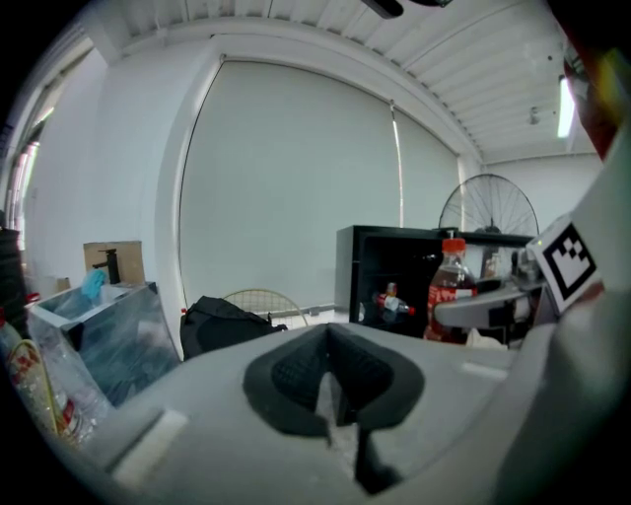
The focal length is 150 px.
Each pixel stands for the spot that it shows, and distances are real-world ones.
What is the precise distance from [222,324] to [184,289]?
51.1 cm

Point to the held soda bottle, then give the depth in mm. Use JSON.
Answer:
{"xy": [450, 295], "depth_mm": 141}

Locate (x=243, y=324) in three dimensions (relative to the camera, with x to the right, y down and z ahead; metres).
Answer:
(-0.337, 0.331, 0.554)

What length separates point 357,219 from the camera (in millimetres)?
1145

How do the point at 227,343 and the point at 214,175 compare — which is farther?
the point at 214,175

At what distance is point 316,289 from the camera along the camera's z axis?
107.5 centimetres

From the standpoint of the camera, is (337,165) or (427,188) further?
(427,188)

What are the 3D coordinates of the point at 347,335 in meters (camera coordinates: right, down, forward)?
(0.016, 0.053, 0.081)

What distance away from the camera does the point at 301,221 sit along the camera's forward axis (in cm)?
99.1

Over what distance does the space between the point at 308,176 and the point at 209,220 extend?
711 mm

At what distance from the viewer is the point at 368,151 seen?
44.77 inches

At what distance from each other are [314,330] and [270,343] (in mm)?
31

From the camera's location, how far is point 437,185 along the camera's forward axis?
5.113 ft

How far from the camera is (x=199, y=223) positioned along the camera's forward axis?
0.757m

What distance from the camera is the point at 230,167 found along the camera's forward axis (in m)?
0.790

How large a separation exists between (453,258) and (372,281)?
635mm

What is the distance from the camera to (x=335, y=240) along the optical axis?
3.587 feet

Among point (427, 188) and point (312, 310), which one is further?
point (427, 188)
